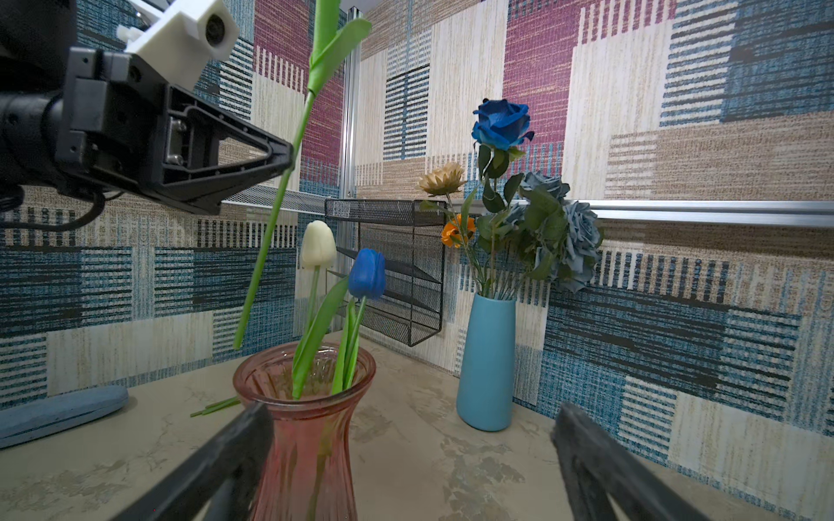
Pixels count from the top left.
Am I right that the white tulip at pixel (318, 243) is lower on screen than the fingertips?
No.
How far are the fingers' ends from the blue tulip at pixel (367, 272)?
18.2 centimeters.
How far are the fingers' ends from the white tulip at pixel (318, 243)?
20.4 centimeters.
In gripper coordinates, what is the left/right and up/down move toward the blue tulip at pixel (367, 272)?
3.8 centimeters left, 4.6 centimeters down.
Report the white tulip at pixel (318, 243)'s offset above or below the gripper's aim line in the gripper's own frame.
2.4 centimeters down.
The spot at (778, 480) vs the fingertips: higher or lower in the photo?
Lower.
